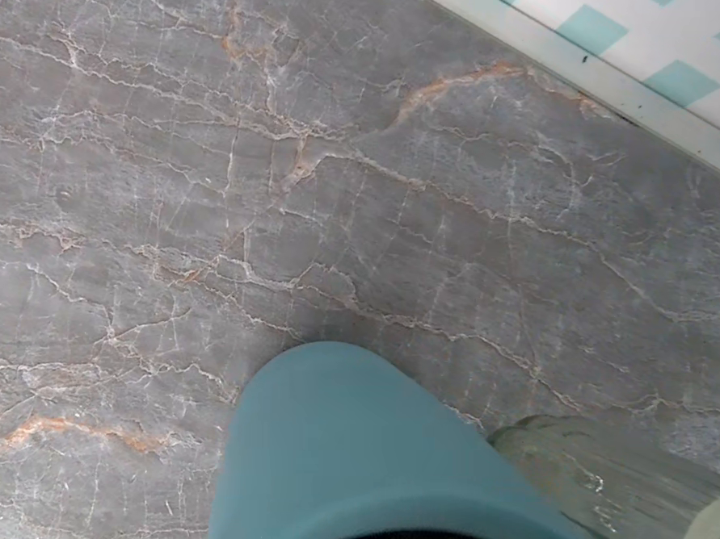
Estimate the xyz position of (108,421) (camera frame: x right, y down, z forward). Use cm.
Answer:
(-13.2, 7.5, 26.0)

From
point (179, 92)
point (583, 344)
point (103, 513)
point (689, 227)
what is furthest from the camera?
point (689, 227)

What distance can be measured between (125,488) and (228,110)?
0.201 m

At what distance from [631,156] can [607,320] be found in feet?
0.291

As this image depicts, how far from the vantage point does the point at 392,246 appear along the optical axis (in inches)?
12.65

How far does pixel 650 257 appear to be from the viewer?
1.215 feet

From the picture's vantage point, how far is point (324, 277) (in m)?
0.307

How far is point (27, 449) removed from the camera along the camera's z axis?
0.245 metres

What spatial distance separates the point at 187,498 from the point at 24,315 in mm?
128

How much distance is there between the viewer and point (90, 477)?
0.833 feet

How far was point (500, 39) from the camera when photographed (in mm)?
361

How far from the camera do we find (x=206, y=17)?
0.302m

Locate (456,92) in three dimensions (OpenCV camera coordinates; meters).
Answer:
(0.047, -0.091, 0.344)

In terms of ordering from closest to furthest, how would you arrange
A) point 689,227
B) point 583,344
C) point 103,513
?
point 103,513 → point 583,344 → point 689,227

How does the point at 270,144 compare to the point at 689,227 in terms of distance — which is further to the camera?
the point at 689,227

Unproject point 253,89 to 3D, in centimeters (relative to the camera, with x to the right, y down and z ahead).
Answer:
(-6.1, -9.3, 30.6)

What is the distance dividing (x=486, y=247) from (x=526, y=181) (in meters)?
0.042

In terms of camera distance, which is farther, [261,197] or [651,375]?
[651,375]

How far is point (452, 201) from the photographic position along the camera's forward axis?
1.101ft

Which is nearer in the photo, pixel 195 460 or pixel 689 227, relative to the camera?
pixel 195 460

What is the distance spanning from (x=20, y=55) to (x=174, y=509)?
0.245m

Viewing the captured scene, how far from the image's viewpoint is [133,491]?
10.25 inches

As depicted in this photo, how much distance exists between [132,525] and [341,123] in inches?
9.29
